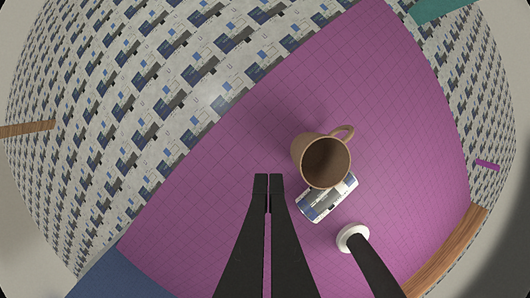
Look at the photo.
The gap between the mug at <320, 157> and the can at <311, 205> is 1.0 cm.
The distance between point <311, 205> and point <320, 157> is 10.1 cm.
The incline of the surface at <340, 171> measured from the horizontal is 90°.
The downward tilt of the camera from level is 80°.
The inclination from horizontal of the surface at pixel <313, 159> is 0°.
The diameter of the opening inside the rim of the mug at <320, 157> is 7.6 cm.
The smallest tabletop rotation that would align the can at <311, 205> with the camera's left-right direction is 45°.
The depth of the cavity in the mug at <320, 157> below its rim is 10.6 cm.
